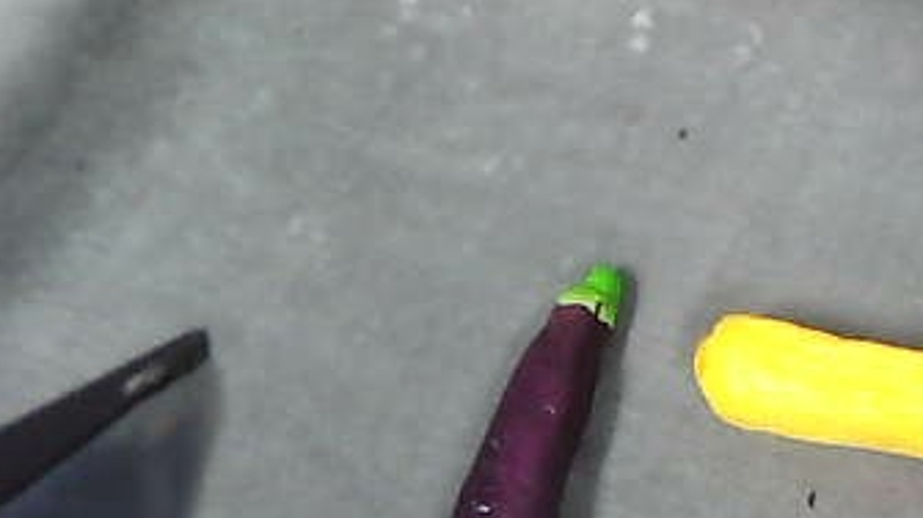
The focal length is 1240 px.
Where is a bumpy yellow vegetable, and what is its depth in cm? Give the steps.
Position in the image: (778, 376)
Edges: (871, 448), (889, 345)
Size in the image = sqrt((889 - 871)^2 + (448 - 345)^2) = 105 px
Physical size: about 3.4 cm
Depth = focal length * physical size / size in the image = 1240 * 3.4 / 105 = 40.2 cm
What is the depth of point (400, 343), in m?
0.503
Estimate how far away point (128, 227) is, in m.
0.572
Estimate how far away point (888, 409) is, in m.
0.406
